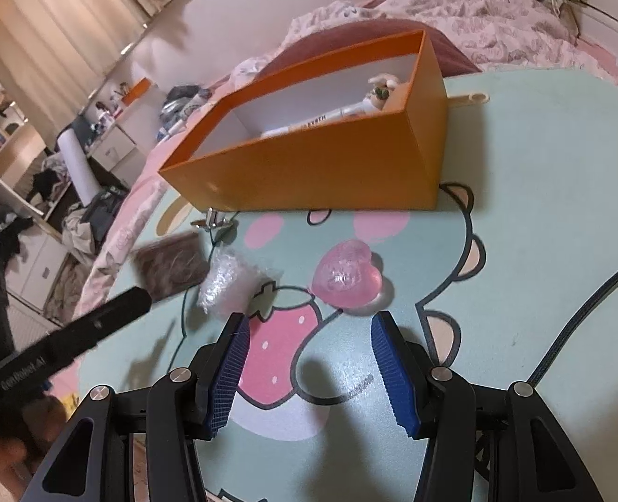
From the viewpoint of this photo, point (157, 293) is 7.2 in away.
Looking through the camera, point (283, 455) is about 4.4 in away.
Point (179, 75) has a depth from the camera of 49.5 in.
